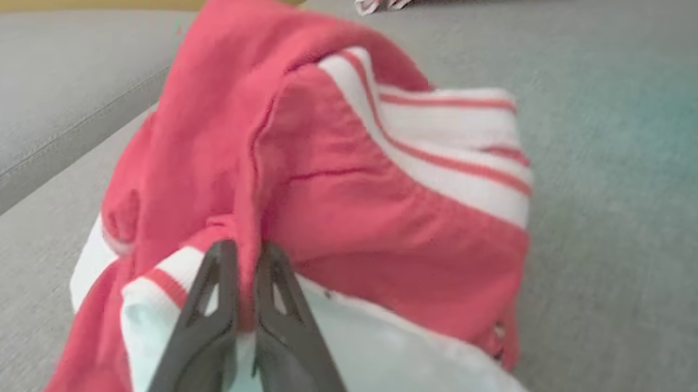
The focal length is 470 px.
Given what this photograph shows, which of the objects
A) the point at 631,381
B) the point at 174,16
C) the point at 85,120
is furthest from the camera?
the point at 174,16

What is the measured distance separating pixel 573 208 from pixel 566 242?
0.80 inches

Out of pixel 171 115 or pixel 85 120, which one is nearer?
pixel 171 115

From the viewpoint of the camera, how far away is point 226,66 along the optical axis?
0.12 metres

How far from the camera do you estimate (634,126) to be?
25.7 cm

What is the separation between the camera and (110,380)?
135mm

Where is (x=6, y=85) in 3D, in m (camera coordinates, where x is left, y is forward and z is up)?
(0.411, 0.502, 0.138)

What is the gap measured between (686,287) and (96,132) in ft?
1.63

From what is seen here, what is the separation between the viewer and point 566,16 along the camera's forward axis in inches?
14.43

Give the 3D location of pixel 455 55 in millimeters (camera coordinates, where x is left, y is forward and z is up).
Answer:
(-67, 333, 92)

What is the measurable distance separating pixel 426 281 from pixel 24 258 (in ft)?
0.72

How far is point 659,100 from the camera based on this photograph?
0.27 meters

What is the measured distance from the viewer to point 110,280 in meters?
0.14

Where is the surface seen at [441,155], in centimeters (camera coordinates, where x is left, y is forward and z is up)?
(-2.3, 13.2, 1.1)

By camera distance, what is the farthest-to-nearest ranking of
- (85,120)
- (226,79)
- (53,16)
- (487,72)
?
(53,16) → (85,120) → (487,72) → (226,79)

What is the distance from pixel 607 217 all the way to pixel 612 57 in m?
0.15

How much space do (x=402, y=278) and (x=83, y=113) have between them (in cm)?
47.8

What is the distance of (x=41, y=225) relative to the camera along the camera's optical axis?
247 millimetres

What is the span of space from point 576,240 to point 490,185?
0.09 meters

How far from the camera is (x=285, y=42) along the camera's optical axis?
4.86 inches

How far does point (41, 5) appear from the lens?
39.37 inches

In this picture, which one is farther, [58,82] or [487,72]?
[58,82]

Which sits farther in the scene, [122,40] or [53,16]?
[53,16]
